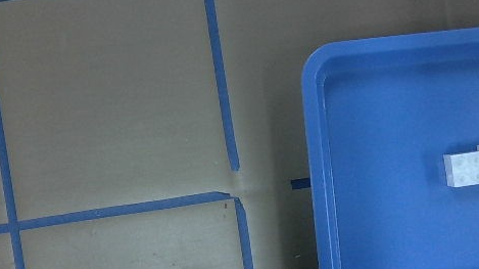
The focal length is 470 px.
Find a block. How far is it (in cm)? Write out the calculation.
Location: (466, 168)
Edge pixels: (463, 153), (467, 185)
Apparent size = sqrt((467 - 463)**2 + (185 - 153)**2) = 32 px
Actual size ~ 3.1 cm
Distance from the camera = focal length * actual size / apparent size = 470 * 3.1 / 32 = 45.5 cm
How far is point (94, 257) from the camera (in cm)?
50.1
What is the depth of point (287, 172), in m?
0.493
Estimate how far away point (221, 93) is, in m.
0.494
